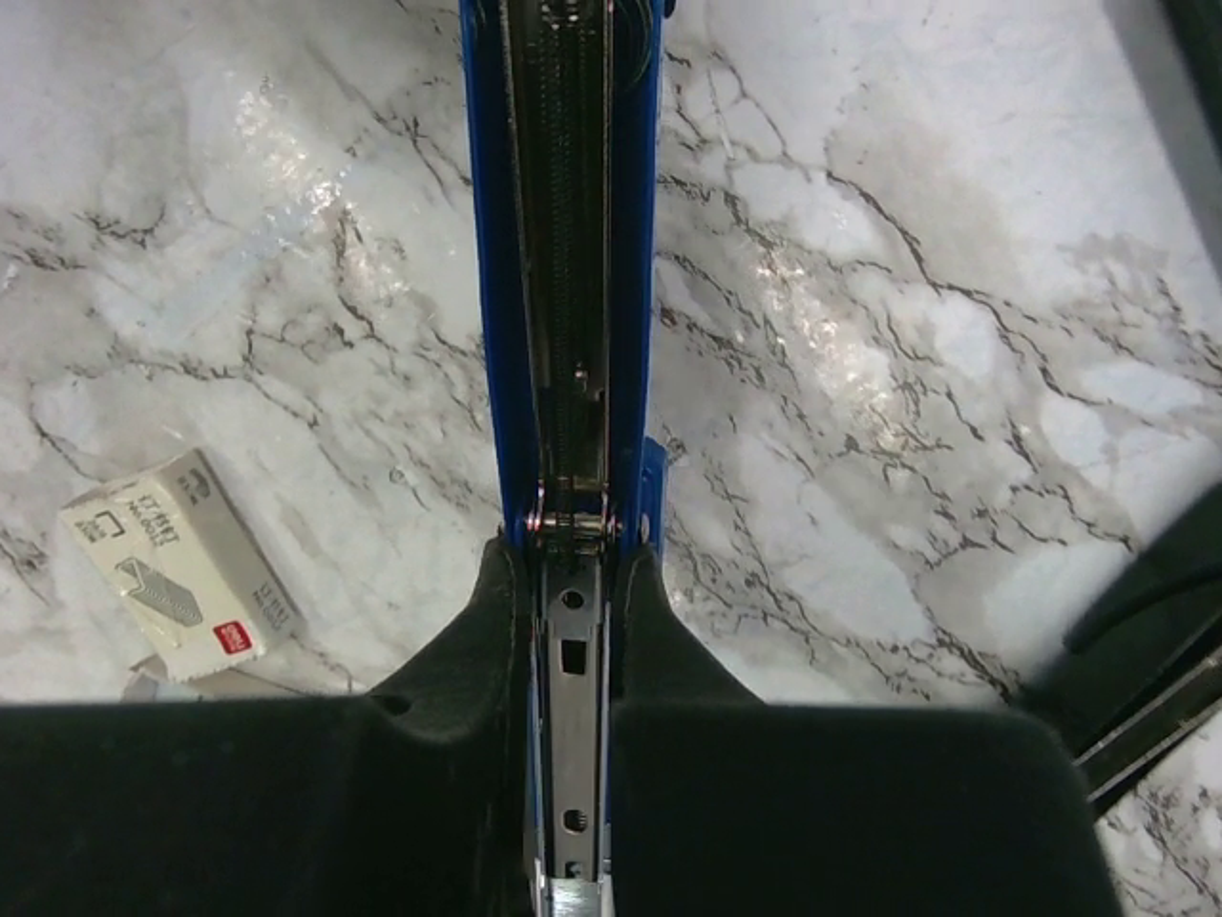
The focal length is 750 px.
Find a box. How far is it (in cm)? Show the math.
Position in the image: (163, 533)
Edges: (128, 479), (238, 662)
Span in the image = √((238 - 128)² + (662 - 479)²) = 214 px
True span ≈ 5.4 cm
Distance from the camera = focal length × true span / span in the image = 750 × 5.4 / 214 = 18.9 cm
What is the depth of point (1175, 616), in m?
0.174
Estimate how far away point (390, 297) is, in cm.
17.3
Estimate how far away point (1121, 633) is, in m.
0.184
